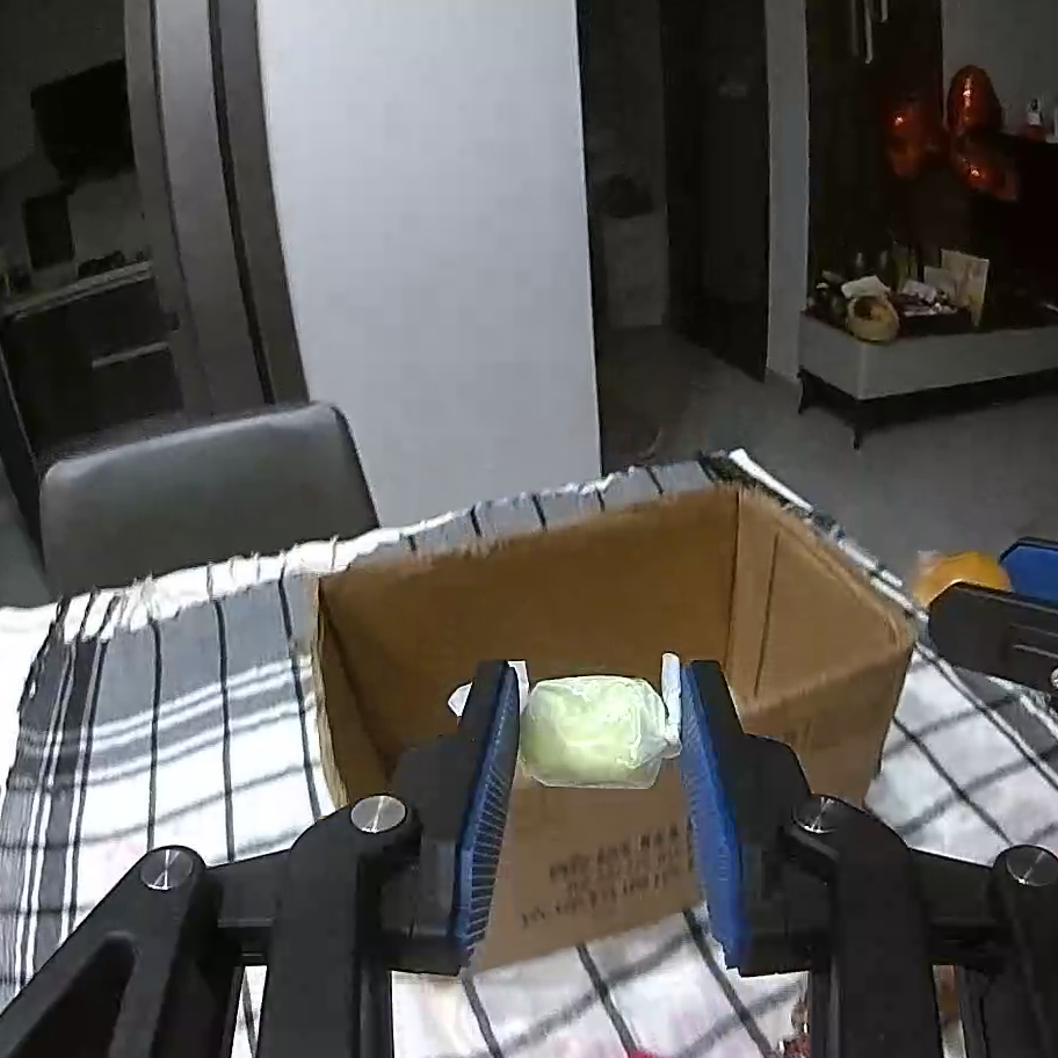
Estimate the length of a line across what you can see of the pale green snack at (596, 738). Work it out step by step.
True size ~ 2.2 cm
Opposite edges: (596, 675), (596, 787)
Size in the image = 787 - 675 = 112 px
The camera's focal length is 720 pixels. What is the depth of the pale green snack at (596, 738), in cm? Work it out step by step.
Distance from the camera = focal length * true size / size in the image = 720 * 2.2 / 112 = 14.1 cm
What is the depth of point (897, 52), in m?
2.054
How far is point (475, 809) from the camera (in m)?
0.084
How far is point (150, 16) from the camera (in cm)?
101.2
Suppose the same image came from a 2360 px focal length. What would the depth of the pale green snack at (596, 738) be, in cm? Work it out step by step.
Distance from the camera = focal length * true size / size in the image = 2360 * 2.2 / 112 = 46.4 cm
